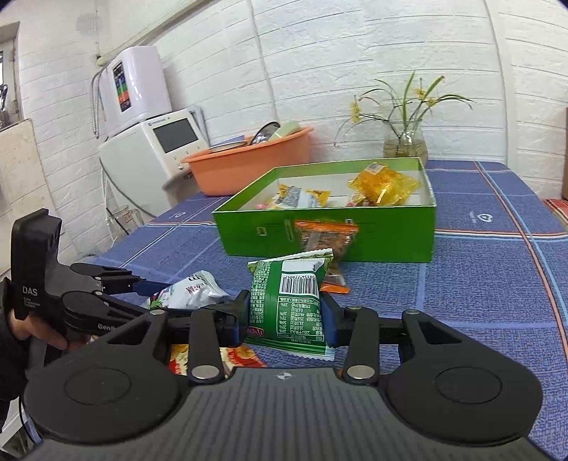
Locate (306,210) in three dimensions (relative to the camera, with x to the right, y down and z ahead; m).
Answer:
(0.022, -0.024, 0.292)

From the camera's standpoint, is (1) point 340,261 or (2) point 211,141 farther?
(2) point 211,141

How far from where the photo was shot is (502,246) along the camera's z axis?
9.75 inches

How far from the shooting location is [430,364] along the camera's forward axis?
54mm

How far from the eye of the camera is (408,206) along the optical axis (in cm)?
24.4

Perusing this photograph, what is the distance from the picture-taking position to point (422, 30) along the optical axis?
449 millimetres

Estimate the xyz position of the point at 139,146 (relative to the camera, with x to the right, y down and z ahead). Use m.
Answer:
(-0.483, -0.278, 0.740)

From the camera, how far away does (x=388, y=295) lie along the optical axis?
0.241 m

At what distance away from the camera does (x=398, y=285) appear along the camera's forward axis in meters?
0.250

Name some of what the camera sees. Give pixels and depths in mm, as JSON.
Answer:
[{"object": "shallow green cardboard box", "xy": [390, 235], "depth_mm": 267}, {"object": "barcode", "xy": [299, 285], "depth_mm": 124}, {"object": "pale wrapper", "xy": [298, 197], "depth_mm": 353}, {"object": "crinkled yellow-orange foil pack", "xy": [383, 184], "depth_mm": 316}]

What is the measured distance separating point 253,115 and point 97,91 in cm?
63.4

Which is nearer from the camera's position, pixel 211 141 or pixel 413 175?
pixel 413 175

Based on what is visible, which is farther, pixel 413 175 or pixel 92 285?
pixel 413 175

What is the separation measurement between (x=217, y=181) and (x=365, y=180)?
1.336 feet

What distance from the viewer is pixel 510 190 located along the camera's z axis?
36.6 cm

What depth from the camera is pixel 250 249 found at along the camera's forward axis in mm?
357

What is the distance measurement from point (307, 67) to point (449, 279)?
66.0 cm

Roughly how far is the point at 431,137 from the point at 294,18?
1.657ft
